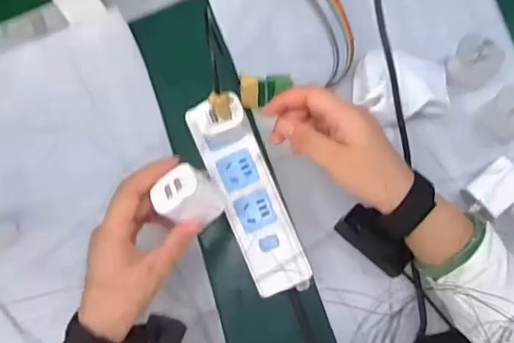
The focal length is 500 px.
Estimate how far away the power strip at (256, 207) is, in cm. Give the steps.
Opposite edges: (206, 100), (287, 290)
Physical size ~ 20.0 cm
Size in the image = sqrt((287 - 206)**2 + (290 - 100)**2) = 207 px
Depth = focal length * physical size / size in the image = 500 * 20.0 / 207 = 48.3 cm
